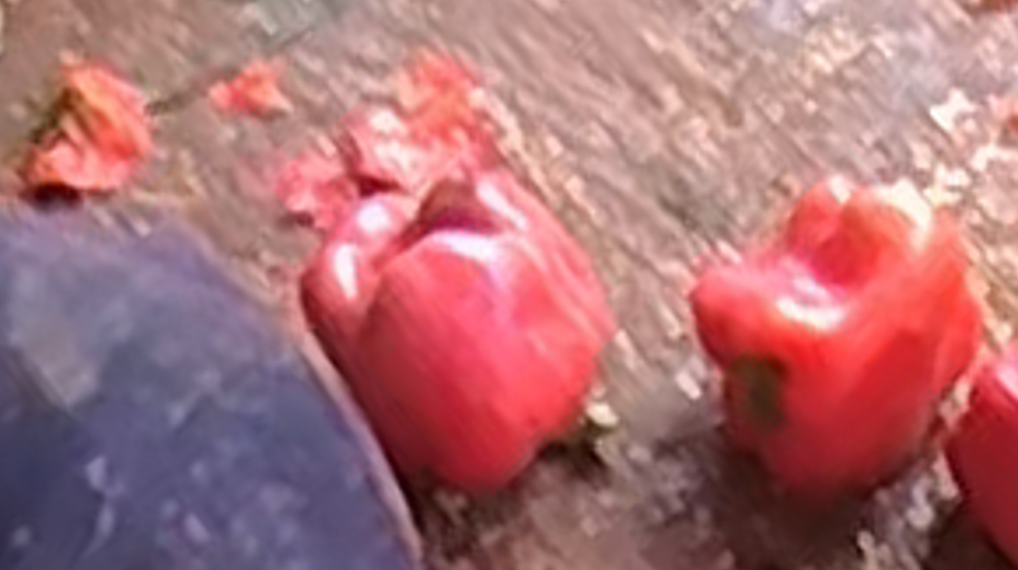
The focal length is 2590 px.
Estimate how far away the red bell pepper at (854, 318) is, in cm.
84.2
